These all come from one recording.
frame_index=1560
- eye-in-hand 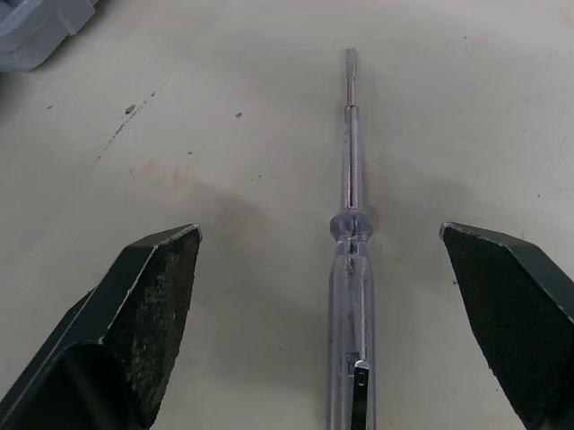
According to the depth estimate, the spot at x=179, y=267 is 8.4 centimeters from the camera.
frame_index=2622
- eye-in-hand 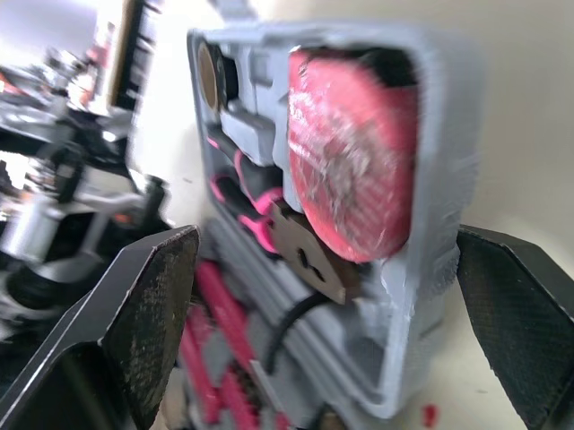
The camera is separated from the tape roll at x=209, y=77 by 18.9 centimeters.
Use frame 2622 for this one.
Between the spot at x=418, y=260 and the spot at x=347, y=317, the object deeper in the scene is the spot at x=347, y=317.
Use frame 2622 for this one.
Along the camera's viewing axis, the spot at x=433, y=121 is 7.1 centimeters out.
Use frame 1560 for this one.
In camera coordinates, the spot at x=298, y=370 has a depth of 9.8 centimeters.
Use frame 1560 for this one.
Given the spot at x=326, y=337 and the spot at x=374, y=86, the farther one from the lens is the spot at x=374, y=86.
